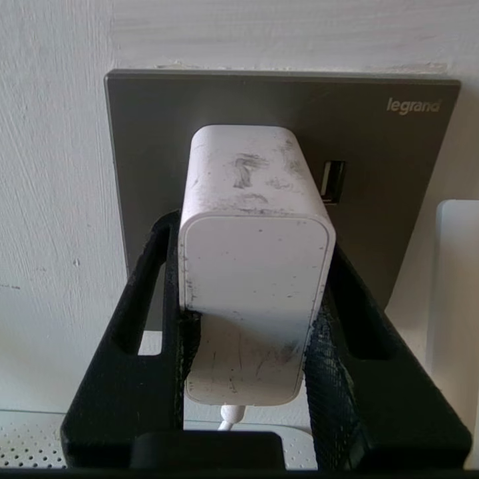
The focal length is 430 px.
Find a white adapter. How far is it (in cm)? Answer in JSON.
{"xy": [257, 235], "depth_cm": 8.6}
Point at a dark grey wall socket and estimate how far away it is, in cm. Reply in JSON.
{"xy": [367, 122], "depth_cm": 11.2}
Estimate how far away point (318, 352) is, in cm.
9.3
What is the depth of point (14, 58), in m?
0.119
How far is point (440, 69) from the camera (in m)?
0.111
